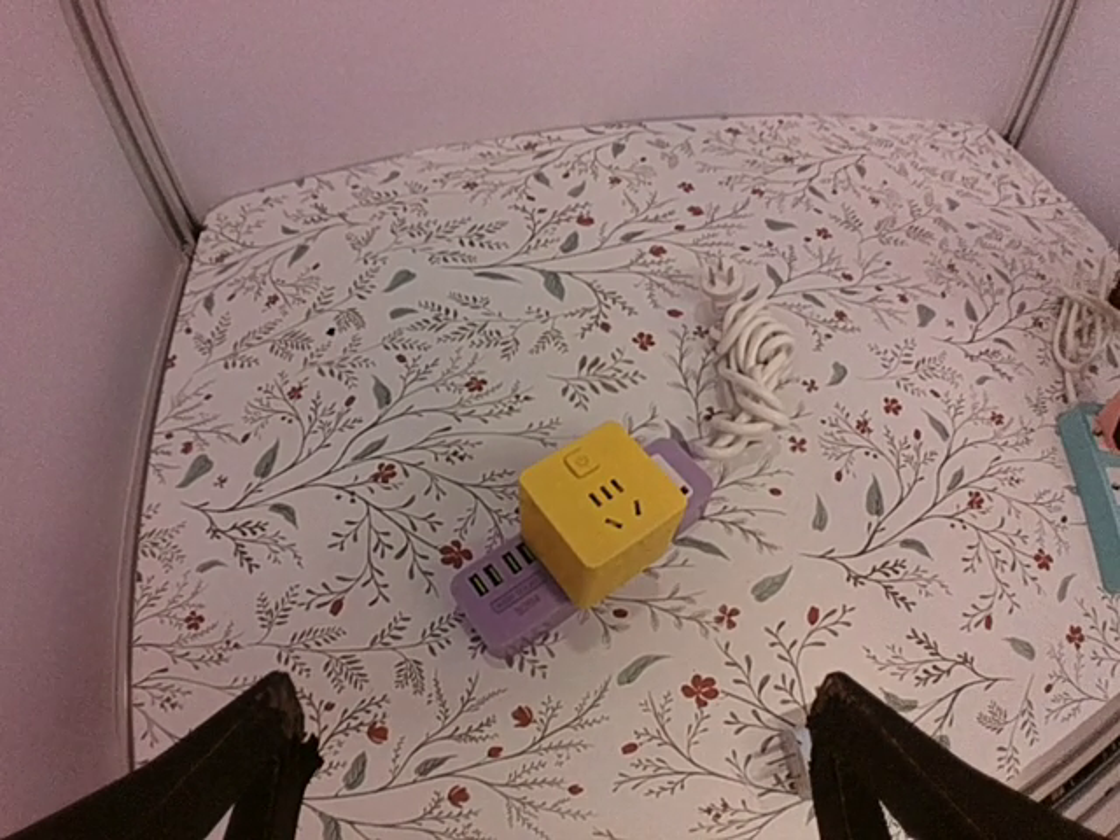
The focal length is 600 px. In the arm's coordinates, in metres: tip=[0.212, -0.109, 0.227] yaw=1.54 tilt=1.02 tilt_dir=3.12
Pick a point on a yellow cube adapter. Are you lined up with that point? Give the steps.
Yellow cube adapter: pixel (601, 506)
Going straight down, the gripper lands at: (561, 749)
Gap right in the picture ≈ 0.018 m
Gap up in the picture ≈ 0.105 m
Picture right, in the arm's axes = (cos(yaw), sin(yaw)) = (cos(1.54), sin(1.54)) = (0.031, 1.000)
Picture up, in the arm's axes = (-sin(yaw), cos(yaw)) = (-1.000, 0.031)
Move = gap right · picture right + gap up · picture up = 0.018 · (0.031, 1.000) + 0.105 · (-1.000, 0.031) = (-0.104, 0.021) m
Goal = tip + move = (0.212, -0.109) + (-0.104, 0.021) = (0.108, -0.088) m
Distance to move = √((-0.104)² + 0.021²) = 0.106 m
Lined up (within 0.02 m)? 0.106 ≥ 0.02, so no
